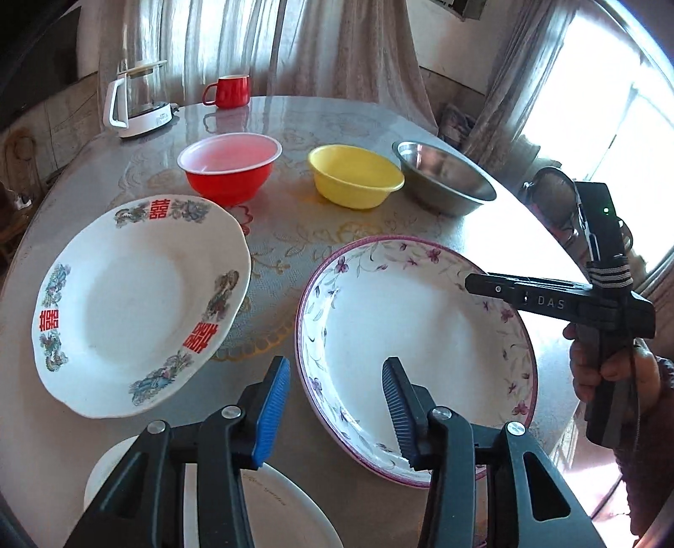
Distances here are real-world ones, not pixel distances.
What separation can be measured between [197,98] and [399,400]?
1.875m

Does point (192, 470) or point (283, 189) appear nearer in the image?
point (192, 470)

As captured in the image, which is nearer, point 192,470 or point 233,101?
point 192,470

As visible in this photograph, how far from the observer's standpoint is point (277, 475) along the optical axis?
102 mm

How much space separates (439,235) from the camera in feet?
0.964

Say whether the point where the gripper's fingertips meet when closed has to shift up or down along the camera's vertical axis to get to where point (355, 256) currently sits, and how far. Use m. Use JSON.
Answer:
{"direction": "up", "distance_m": 0.066}

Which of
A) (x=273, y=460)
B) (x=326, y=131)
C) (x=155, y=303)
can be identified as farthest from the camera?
(x=326, y=131)

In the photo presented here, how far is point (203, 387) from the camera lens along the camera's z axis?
0.145 metres

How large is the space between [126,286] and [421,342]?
246 mm

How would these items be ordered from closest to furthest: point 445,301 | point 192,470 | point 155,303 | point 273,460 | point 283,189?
1. point 192,470
2. point 273,460
3. point 155,303
4. point 445,301
5. point 283,189

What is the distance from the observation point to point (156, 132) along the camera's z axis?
1.214 feet

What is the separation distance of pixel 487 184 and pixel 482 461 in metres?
0.400

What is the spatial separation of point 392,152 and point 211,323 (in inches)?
17.69

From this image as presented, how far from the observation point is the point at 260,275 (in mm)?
207

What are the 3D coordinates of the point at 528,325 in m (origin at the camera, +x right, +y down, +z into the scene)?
(0.222, 0.035, 0.236)

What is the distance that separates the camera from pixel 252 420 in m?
0.070

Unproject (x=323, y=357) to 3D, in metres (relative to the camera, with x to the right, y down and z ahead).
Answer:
(-0.008, 0.041, 0.166)

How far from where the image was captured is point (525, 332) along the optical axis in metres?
0.189

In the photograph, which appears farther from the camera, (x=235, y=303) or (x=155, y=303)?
(x=155, y=303)

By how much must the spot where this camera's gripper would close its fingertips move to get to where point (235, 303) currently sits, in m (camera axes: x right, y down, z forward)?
(-0.058, -0.030, 0.014)

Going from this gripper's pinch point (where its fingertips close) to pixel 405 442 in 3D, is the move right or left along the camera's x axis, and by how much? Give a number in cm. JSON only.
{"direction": "right", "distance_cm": 2.3}

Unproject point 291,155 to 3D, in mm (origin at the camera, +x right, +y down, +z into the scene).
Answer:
(-66, -210, 348)

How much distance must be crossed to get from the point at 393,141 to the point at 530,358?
499mm

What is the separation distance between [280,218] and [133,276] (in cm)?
15.5

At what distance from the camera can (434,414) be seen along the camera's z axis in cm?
7.2

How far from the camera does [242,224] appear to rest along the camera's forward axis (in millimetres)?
239

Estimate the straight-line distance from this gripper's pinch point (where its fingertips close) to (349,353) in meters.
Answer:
0.045
